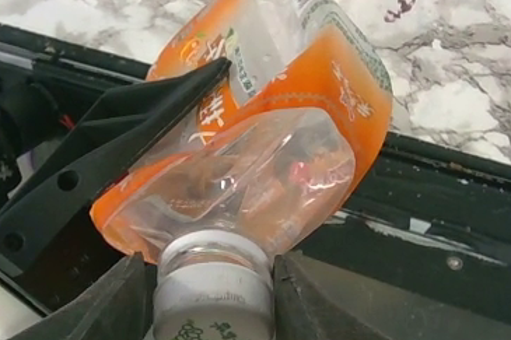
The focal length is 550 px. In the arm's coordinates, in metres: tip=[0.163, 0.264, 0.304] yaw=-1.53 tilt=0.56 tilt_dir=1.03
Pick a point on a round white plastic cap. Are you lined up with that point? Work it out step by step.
Round white plastic cap: pixel (214, 318)
Going straight down, the gripper lands at: (208, 268)
Gap right in the picture ≈ 0.011 m
Gap up in the picture ≈ 0.002 m
Picture right, in the arm's axes = (cos(yaw), sin(yaw)) = (cos(-1.53), sin(-1.53)) = (0.041, -0.999)
Picture up, in the arm's axes = (-sin(yaw), cos(yaw)) = (0.999, 0.041)
Move = gap right × picture right + gap up × picture up = 0.011 × (0.041, -0.999) + 0.002 × (0.999, 0.041) = (0.002, -0.011) m
Goal = tip + move = (0.163, 0.264) + (0.002, -0.011) = (0.165, 0.253) m
Length of the move = √(0.002² + (-0.011)²) = 0.011 m
Lined up (within 0.02 m)? 0.011 < 0.02, so yes
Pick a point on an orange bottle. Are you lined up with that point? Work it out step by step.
Orange bottle: pixel (270, 154)
Going straight down, the gripper lands at: (208, 268)
Gap right in the picture ≈ 0.000 m
Gap up in the picture ≈ 0.017 m
Picture right, in the arm's axes = (cos(yaw), sin(yaw)) = (cos(-1.53), sin(-1.53)) = (0.041, -0.999)
Picture up, in the arm's axes = (-sin(yaw), cos(yaw)) = (0.999, 0.041)
Move = gap right × picture right + gap up × picture up = 0.000 × (0.041, -0.999) + 0.017 × (0.999, 0.041) = (0.017, 0.001) m
Goal = tip + move = (0.163, 0.264) + (0.017, 0.001) = (0.180, 0.265) m
Length of the move = √(0.017² + 0.001²) = 0.017 m
Lined up (within 0.02 m)? 0.017 < 0.02, so yes
